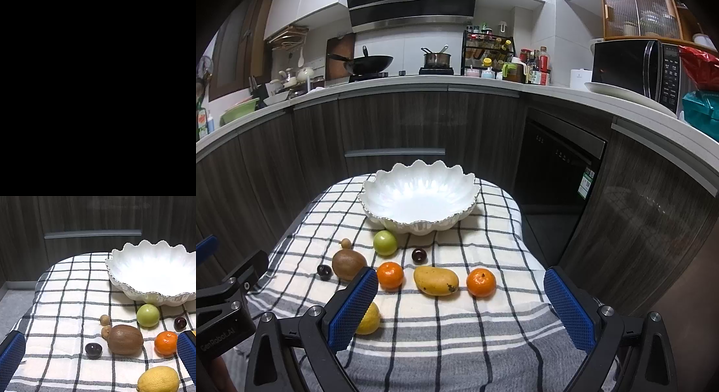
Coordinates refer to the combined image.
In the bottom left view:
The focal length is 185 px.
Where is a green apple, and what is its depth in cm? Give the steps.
Position in the image: (148, 315)
Edges: (136, 319), (159, 313)
Span in the image = sqrt((159 - 136)^2 + (319 - 313)^2) = 24 px
Real span: about 4.8 cm
Distance = focal length * real span / span in the image = 185 * 4.8 / 24 = 37.0 cm
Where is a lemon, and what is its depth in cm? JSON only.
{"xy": [158, 383], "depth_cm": 21.2}
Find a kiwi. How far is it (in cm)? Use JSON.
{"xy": [124, 339], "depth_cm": 29.4}
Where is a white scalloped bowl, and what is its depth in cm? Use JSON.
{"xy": [158, 272], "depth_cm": 54.2}
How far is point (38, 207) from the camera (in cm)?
97.0
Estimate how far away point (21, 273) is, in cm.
122.7
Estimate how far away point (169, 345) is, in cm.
28.9
